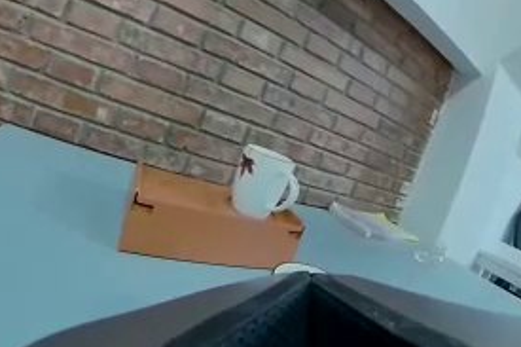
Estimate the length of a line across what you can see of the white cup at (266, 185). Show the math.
True size: about 9.3 cm
Opposite edges: (233, 174), (298, 196)
Size in pixels = sqrt((298 - 233)^2 + (196 - 174)^2) = 69 px
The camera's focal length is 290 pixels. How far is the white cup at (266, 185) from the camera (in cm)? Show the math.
Distance from the camera = focal length * true size / size in pixels = 290 * 9.3 / 69 = 39.1 cm
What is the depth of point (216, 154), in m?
0.678
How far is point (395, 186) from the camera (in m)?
1.024
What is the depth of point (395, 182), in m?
1.020
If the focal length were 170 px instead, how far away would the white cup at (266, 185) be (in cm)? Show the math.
Distance from the camera = focal length * true size / size in pixels = 170 * 9.3 / 69 = 22.9 cm
